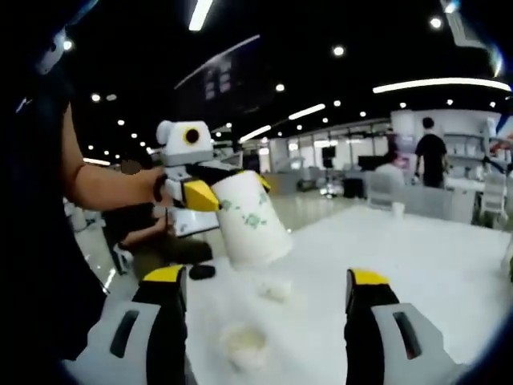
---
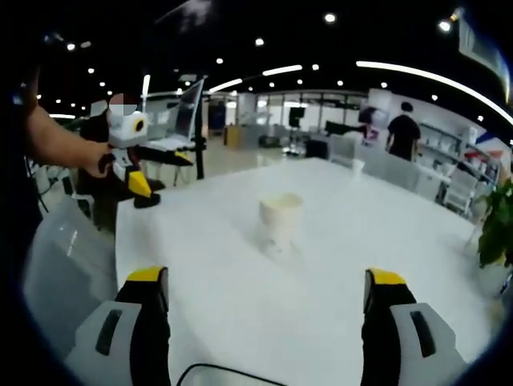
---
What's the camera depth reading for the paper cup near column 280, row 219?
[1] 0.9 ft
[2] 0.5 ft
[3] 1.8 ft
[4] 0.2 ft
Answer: [1]
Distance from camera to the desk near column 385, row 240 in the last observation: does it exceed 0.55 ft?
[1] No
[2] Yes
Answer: [2]
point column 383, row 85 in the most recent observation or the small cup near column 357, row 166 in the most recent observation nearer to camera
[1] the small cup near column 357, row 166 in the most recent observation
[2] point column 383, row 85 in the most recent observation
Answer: [1]
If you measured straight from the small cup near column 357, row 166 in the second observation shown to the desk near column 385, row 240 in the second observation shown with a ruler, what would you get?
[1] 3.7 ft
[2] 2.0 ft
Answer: [2]
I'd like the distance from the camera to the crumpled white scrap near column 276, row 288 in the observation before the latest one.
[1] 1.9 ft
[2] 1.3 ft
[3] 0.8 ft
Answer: [2]
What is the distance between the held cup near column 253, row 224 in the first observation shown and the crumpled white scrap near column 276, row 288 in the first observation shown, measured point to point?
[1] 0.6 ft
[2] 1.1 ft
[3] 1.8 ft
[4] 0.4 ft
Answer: [2]
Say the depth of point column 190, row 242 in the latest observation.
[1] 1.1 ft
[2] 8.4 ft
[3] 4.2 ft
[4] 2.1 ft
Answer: [1]
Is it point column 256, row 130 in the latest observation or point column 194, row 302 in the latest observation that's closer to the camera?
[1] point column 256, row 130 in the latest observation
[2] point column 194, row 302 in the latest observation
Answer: [2]
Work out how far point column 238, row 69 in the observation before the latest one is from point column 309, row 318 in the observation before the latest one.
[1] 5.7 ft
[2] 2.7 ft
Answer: [2]
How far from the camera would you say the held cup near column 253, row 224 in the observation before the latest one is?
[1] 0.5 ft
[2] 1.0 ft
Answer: [1]
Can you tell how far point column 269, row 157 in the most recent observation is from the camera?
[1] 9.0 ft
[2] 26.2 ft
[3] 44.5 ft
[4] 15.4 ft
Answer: [4]
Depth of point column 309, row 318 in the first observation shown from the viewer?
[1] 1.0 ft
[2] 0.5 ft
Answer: [1]
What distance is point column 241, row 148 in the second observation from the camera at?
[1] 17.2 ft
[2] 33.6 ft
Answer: [1]
